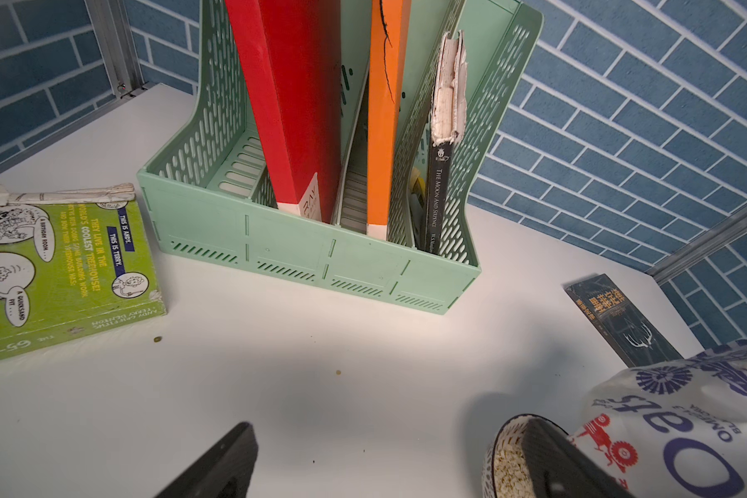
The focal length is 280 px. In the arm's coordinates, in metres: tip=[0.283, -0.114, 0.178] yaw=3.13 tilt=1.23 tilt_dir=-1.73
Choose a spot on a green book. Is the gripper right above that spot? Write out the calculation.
Green book: pixel (79, 284)
Going straight down, the gripper lands at: (305, 487)
Offset right in the picture: about -0.200 m
Offset up in the picture: about 0.111 m
Picture right, in the arm's axes = (cos(yaw), sin(yaw)) = (cos(3.13), sin(3.13)) = (-1.000, 0.012)
Picture up, in the arm's axes = (-sin(yaw), cos(yaw)) = (-0.012, -1.000)
Move = offset right * picture right + offset up * picture up = -0.200 * (-1.000, 0.012) + 0.111 * (-0.012, -1.000) = (0.199, -0.113) m
Target = tip + move = (0.283, -0.114) + (0.199, -0.113) = (0.482, -0.227) m
Length of the move = sqrt(0.199^2 + (-0.113)^2) = 0.229 m
Lined up (within 0.02 m)? 0.229 >= 0.02, so no
